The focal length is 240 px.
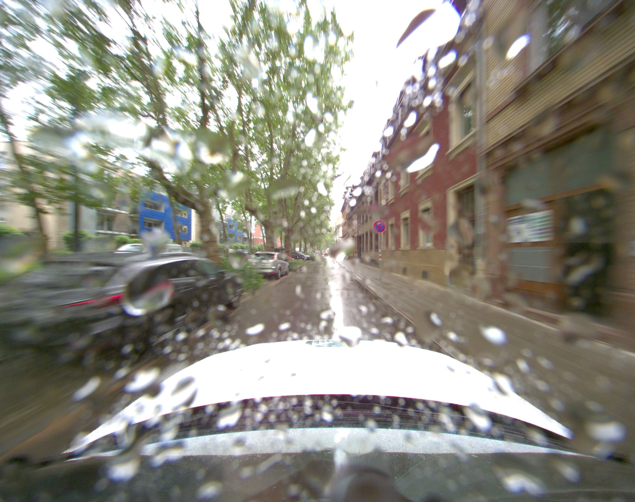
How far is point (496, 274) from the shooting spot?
5.98m

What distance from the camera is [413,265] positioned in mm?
11496

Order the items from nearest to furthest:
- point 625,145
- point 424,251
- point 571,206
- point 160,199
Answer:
point 625,145 < point 571,206 < point 424,251 < point 160,199

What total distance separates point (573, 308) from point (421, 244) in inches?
243

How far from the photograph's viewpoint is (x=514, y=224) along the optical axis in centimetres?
559

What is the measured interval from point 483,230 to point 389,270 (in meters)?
9.62

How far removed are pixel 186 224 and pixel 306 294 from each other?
4441 centimetres

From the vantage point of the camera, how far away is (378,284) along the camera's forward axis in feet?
34.0

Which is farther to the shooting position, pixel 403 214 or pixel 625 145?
pixel 403 214

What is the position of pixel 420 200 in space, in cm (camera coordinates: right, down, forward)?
(449, -221, 1081)

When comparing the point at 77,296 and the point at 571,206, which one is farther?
the point at 571,206

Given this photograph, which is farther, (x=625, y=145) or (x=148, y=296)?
(x=625, y=145)

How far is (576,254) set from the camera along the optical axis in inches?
237

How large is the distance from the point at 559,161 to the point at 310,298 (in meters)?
6.51

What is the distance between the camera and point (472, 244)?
739 centimetres

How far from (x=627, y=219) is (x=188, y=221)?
51.3 meters

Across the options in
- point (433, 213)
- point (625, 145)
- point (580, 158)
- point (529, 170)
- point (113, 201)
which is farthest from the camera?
point (113, 201)

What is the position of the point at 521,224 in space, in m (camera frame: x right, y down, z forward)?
(4.53, -0.55, 5.38)

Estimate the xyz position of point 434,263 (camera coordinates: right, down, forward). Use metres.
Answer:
(4.47, 0.55, 9.45)

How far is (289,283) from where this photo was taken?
11.0m

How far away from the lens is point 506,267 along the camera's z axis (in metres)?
5.84

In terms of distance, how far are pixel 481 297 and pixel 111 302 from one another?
773 centimetres

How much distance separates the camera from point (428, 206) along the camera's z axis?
9.89 meters
